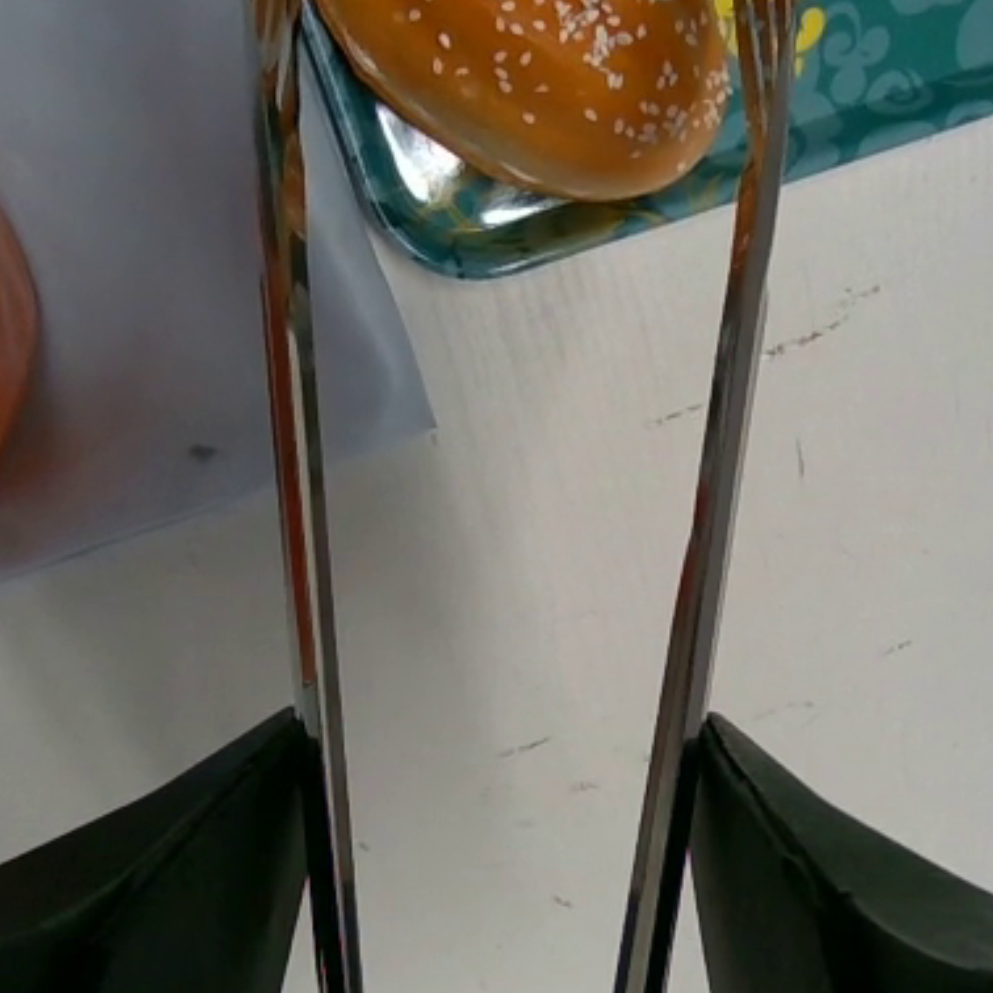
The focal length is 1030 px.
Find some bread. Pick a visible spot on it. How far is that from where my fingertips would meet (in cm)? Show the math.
Where the fingertips would meet: at (501, 726), depth ≈ 14.9 cm
Bread: at (576, 82), depth ≈ 17.4 cm
Ahead = object depth - fingertip depth = 17.4 - 14.9 = 2.5 cm
Right of the fingertips ≈ 1.2 cm
Down from the fingertips ≈ -10.6 cm
Straight-line distance = √(ahead² + right² + down²) = √(2.5² + 1.2² + (-10.6)²) = 11.0 cm
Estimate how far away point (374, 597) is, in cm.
26.4
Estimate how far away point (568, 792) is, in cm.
31.0
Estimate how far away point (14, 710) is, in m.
0.254
